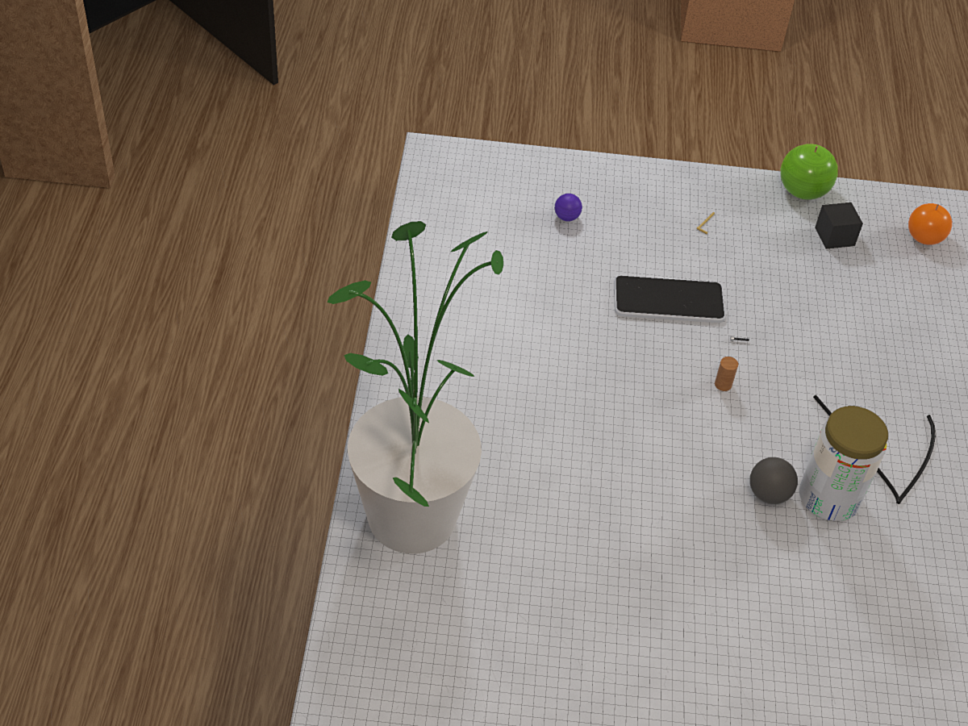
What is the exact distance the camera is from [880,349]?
73.59 inches

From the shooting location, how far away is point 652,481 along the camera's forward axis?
5.586ft

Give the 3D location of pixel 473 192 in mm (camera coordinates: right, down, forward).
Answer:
(-15, -247, 2026)

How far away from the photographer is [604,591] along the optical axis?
1595 mm

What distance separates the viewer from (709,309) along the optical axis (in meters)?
1.888

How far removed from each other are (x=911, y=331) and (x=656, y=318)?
0.349 m

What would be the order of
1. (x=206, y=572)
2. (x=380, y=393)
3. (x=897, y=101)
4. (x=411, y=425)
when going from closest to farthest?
(x=411, y=425)
(x=380, y=393)
(x=206, y=572)
(x=897, y=101)

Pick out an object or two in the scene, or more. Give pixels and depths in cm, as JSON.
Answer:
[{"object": "jar", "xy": [844, 463], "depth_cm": 159.3}, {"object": "phone", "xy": [669, 298], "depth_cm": 189.7}]

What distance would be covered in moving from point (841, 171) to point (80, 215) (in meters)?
1.674

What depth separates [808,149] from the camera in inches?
79.46

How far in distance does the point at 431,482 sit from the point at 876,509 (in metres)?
0.564

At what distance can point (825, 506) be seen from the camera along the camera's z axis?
1.657 meters

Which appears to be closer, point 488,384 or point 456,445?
point 456,445

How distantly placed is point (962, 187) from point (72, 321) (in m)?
1.954

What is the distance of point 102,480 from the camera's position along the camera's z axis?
2483 millimetres

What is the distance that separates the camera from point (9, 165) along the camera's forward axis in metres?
2.953

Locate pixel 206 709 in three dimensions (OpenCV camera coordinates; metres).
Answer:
(-0.437, 0.547, 2.207)

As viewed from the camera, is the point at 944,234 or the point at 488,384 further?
the point at 944,234
